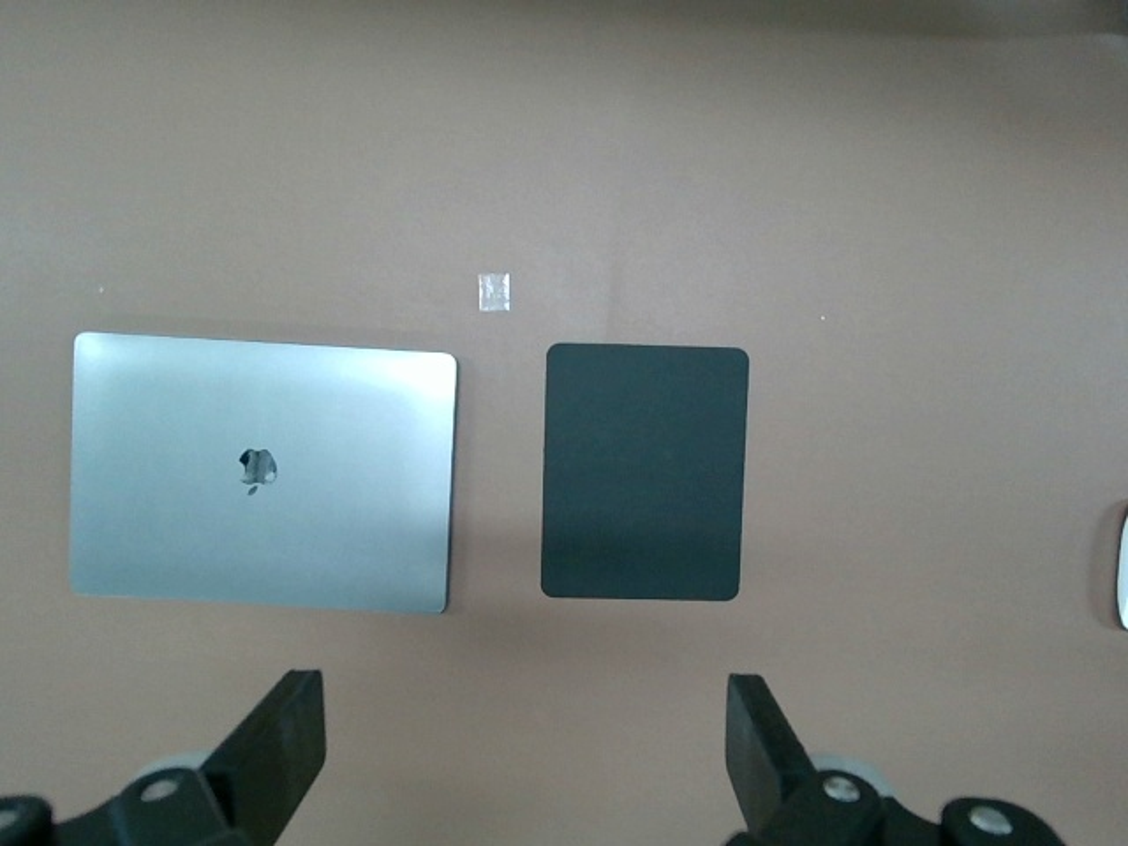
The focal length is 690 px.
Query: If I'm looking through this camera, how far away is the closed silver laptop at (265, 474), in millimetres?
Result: 544 mm
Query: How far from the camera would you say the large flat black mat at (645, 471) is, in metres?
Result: 0.556 m
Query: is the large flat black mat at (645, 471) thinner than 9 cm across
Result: nope
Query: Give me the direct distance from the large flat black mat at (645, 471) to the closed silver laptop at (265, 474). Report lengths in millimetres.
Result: 305 mm
